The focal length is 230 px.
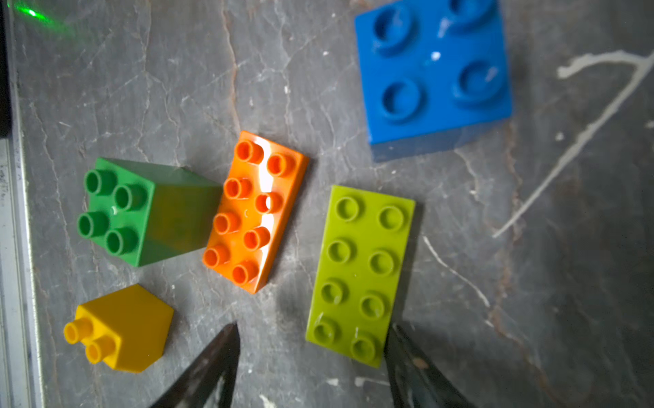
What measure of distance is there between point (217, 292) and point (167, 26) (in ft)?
0.448

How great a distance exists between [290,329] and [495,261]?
0.296 ft

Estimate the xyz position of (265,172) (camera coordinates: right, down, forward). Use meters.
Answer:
(-0.022, -0.013, 0.101)

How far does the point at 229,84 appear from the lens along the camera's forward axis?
0.114 metres

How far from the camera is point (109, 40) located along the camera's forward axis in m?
0.136

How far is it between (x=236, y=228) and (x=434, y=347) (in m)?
0.095

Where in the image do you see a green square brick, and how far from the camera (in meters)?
[140,212], 0.085 meters

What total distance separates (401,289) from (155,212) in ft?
0.331

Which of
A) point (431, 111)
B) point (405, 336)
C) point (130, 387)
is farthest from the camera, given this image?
point (130, 387)

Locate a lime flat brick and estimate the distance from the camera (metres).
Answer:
(360, 276), 0.087 metres

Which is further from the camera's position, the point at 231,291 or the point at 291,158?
the point at 231,291

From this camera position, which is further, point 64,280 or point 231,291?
point 64,280

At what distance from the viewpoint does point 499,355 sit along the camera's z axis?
8.5 cm

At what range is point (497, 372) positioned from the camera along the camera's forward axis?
86mm

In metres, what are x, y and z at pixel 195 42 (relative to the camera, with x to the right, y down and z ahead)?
(-0.062, -0.079, 0.119)

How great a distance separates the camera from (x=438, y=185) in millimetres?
89

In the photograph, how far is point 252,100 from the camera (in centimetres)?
11.1

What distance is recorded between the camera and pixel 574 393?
7.9cm

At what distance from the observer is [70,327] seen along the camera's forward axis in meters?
0.112
